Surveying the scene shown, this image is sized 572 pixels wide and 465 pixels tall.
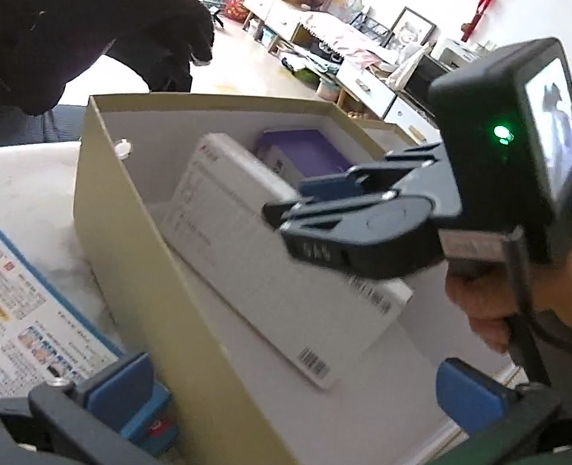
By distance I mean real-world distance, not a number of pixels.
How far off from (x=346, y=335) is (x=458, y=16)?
2557 millimetres

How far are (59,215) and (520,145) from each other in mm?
359

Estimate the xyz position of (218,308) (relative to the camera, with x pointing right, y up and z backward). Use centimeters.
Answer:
(-5.5, -6.2, -35.8)

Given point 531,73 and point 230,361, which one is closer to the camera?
point 531,73

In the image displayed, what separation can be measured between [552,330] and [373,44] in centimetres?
268.3

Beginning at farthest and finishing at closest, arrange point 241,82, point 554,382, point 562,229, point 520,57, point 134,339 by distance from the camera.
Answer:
point 241,82 → point 134,339 → point 554,382 → point 562,229 → point 520,57

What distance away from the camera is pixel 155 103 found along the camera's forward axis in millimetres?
331

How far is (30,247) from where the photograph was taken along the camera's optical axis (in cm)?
32.2

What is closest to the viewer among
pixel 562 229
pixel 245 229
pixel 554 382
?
pixel 562 229

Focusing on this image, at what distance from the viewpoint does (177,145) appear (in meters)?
0.371

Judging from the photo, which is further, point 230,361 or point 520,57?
point 230,361

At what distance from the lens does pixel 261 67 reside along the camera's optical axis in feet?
9.589

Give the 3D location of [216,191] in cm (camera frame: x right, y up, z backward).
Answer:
(-5.5, 3.2, -34.8)

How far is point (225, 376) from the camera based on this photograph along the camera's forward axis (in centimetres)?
19.2

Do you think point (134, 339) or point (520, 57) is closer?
point (520, 57)

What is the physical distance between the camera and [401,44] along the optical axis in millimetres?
2532

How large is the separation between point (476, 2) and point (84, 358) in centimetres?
266.5

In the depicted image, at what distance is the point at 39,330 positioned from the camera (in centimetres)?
23.1

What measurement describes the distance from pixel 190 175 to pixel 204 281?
0.295 feet

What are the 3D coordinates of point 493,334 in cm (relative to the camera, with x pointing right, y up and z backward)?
(11.2, -5.4, -21.8)

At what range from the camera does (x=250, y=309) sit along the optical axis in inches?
13.84

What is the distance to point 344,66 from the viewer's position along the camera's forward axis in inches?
100.90

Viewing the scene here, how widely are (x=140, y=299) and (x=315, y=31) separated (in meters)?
2.804
